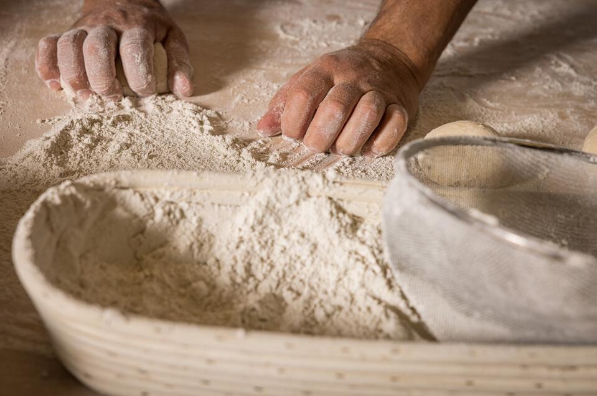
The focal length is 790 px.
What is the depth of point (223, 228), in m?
0.586
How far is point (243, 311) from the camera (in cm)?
55.6
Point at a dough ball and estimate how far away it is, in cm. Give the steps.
Position in the image: (466, 159)
Edge pixels: (419, 154), (513, 173)
Size in the image = √((513 - 419)² + (173 - 154)²) = 96 px
Actual size ≈ 7.5 cm
Depth = focal length × actual size / size in the image = 790 × 7.5 / 96 = 61.7 cm
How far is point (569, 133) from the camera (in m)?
0.835
